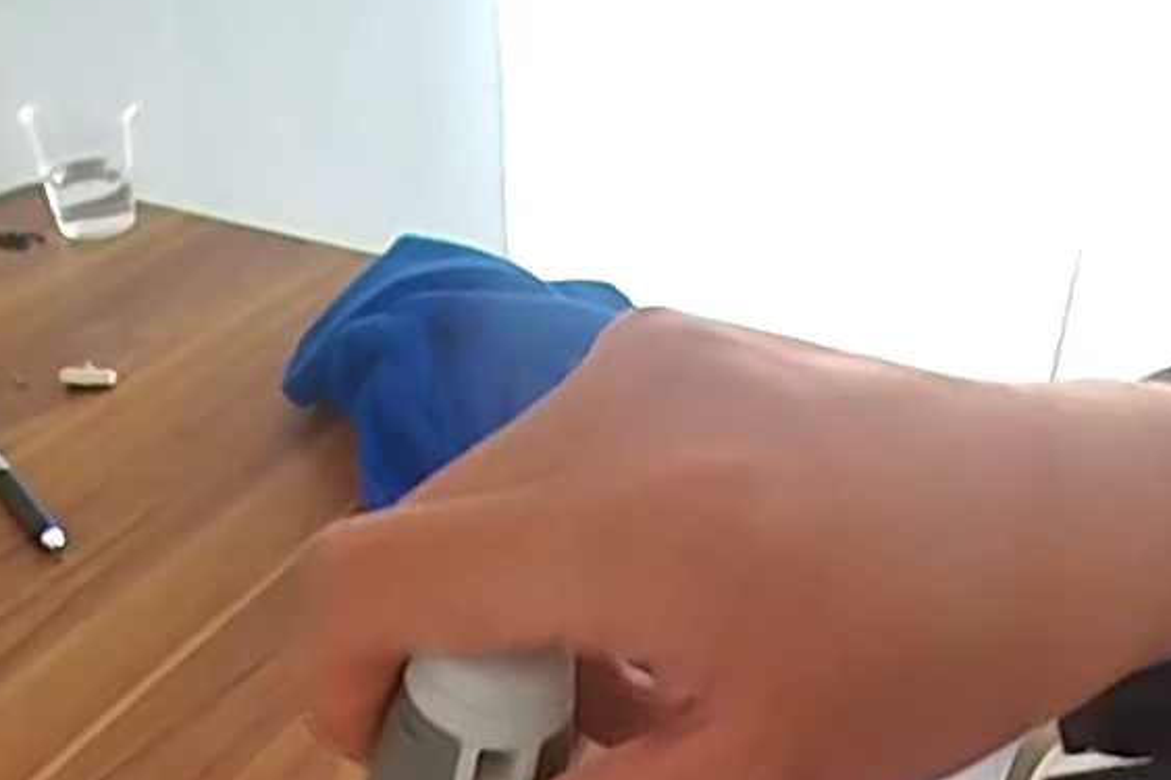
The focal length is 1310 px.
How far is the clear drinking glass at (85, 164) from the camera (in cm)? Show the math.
Edge pixels: (78, 112), (79, 241)
Physical size ~ 8.4 cm
Size in pixels = sqrt((79 - 78)**2 + (241 - 112)**2) = 129 px
Distance = focal length * physical size / size in pixels = 1310 * 8.4 / 129 = 85.3 cm
